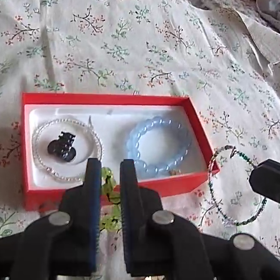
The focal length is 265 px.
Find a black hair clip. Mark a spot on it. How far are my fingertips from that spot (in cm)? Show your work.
Where the fingertips would meet: pixel (107, 170), depth ~ 13.1 cm
Black hair clip: pixel (62, 147), depth ~ 21.0 cm
Ahead = object depth - fingertip depth = 21.0 - 13.1 = 7.9 cm
Right of the fingertips ~ -3.7 cm
Down from the fingertips ~ 0.2 cm
Straight-line distance = sqrt(ahead**2 + right**2 + down**2) = sqrt(7.9**2 + (-3.7)**2 + 0.2**2) = 8.7 cm
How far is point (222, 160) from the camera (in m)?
0.31
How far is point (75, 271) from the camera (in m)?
0.07
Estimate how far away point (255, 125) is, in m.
0.37
